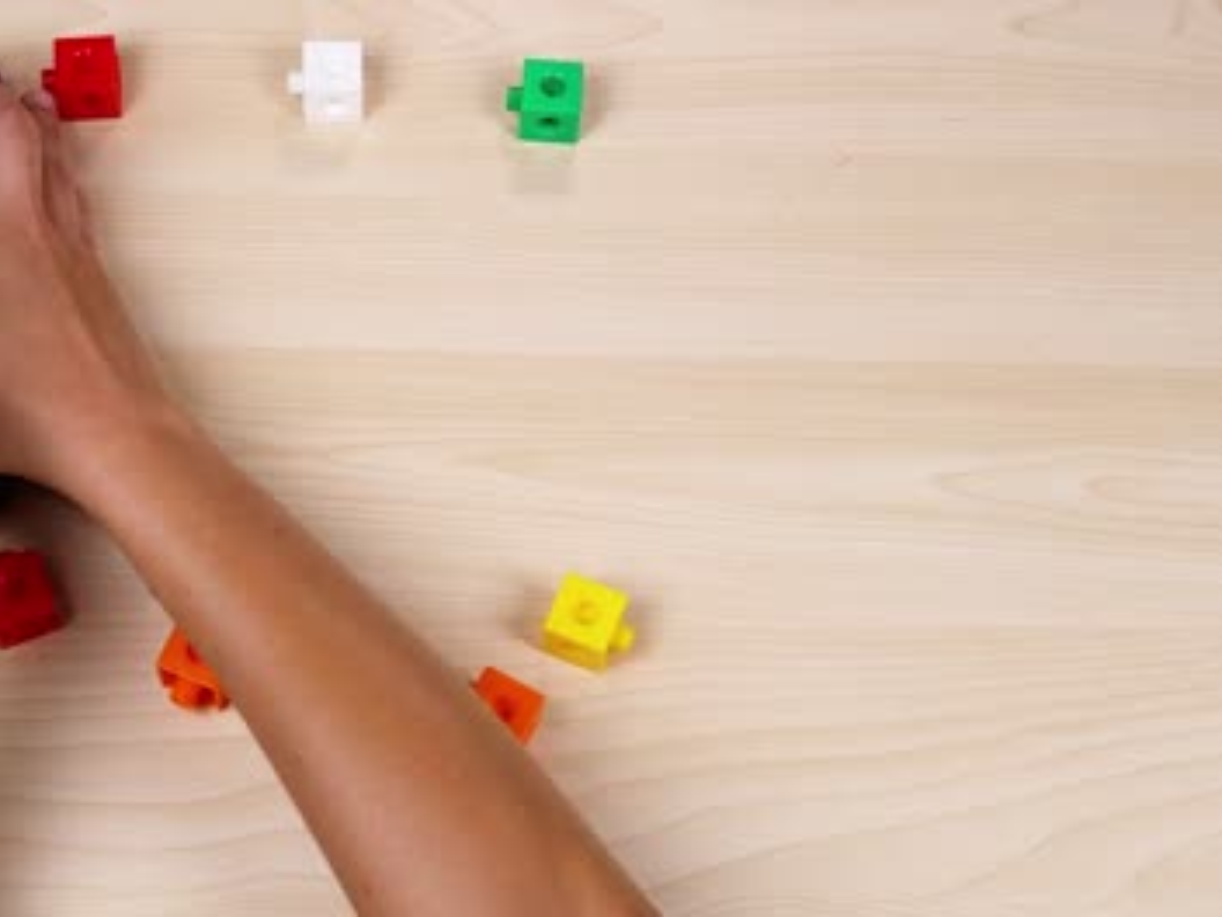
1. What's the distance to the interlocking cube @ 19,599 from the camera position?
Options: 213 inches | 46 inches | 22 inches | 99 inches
22 inches
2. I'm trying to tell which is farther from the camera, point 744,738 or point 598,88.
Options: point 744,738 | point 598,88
point 598,88
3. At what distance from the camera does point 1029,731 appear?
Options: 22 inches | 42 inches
22 inches
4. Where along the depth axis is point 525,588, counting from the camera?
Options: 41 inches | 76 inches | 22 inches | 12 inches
22 inches
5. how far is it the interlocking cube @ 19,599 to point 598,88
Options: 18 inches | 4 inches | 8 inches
8 inches
